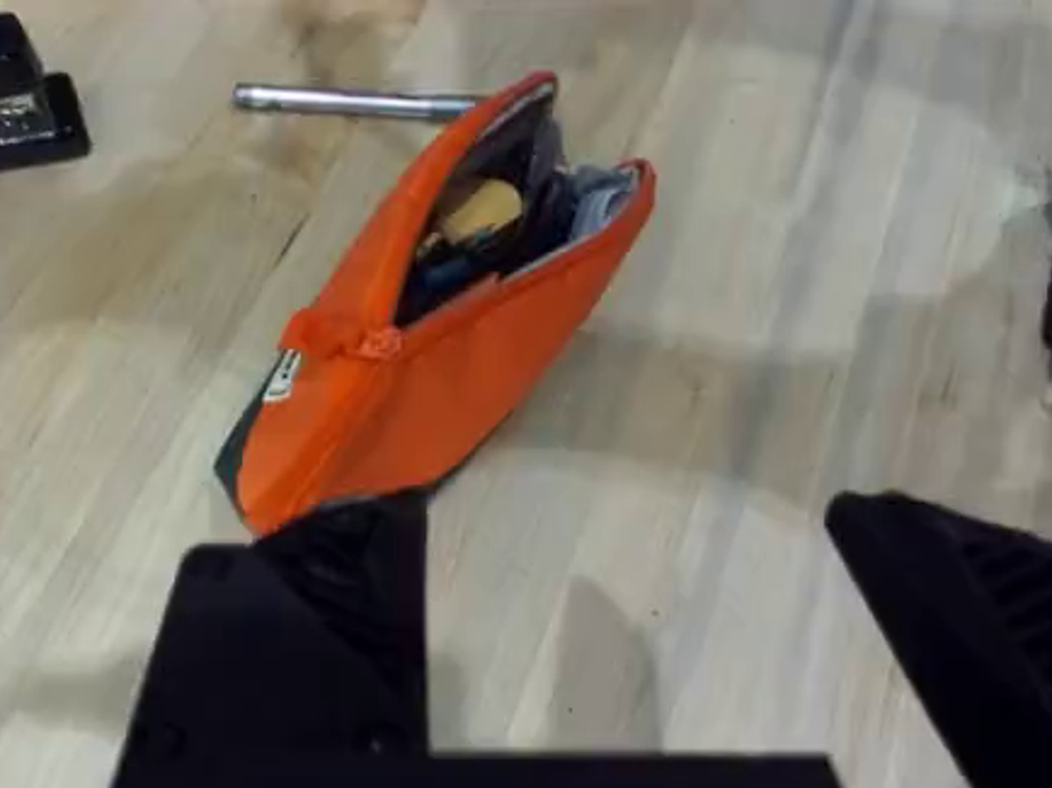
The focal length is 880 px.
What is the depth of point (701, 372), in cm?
44.0
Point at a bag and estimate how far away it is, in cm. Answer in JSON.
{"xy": [422, 343], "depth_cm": 31.5}
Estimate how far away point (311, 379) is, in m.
0.321
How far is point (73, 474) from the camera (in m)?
0.372
